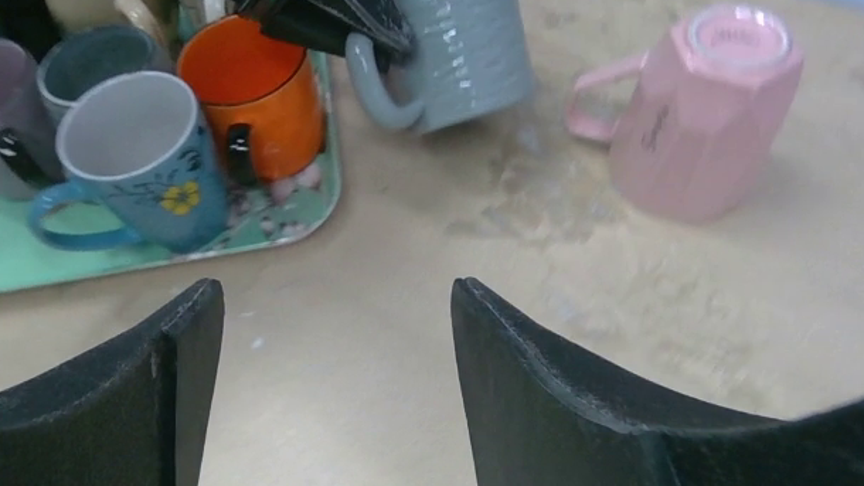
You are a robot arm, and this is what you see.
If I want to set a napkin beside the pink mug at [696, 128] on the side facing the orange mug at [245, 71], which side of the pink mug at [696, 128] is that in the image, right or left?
left

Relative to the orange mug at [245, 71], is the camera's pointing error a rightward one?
yes

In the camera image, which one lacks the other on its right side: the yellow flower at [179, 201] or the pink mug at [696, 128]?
the pink mug

